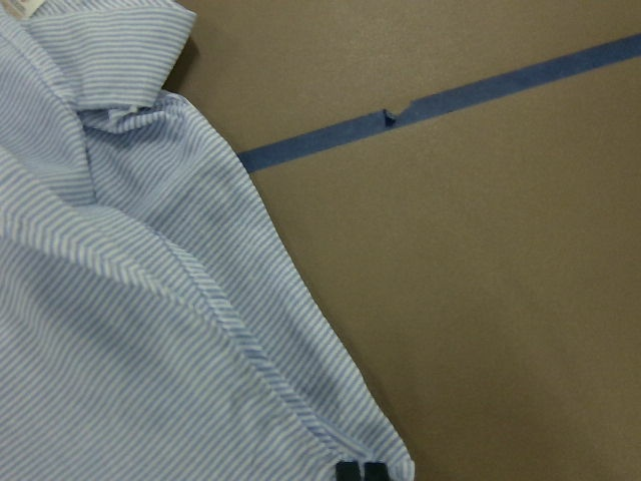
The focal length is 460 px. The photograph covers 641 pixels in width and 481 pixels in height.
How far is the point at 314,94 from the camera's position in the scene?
0.197m

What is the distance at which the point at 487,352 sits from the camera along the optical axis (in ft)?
0.541

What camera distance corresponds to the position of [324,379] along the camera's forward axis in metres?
0.165

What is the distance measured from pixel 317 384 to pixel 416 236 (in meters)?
0.066

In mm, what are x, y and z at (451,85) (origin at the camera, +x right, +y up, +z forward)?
(54, 64, 194)

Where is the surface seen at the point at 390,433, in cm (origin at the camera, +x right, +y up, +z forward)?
(2.3, -6.5, 15.5)

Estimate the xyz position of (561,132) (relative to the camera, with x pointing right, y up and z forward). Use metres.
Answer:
(0.095, 0.042, 0.184)

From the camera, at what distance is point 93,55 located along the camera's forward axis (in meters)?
0.195

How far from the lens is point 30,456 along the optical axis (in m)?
0.165

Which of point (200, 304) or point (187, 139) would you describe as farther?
point (187, 139)

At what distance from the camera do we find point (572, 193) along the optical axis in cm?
17.7

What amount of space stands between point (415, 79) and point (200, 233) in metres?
0.110

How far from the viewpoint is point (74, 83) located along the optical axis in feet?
0.628

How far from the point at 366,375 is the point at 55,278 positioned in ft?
0.375

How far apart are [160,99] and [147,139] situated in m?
0.019

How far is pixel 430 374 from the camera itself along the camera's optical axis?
0.165 meters

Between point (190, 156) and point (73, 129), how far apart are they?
0.160 feet

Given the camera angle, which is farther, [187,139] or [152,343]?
[187,139]

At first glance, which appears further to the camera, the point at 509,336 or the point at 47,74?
the point at 47,74

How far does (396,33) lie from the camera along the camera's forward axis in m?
0.203

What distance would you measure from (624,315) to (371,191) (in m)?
0.102
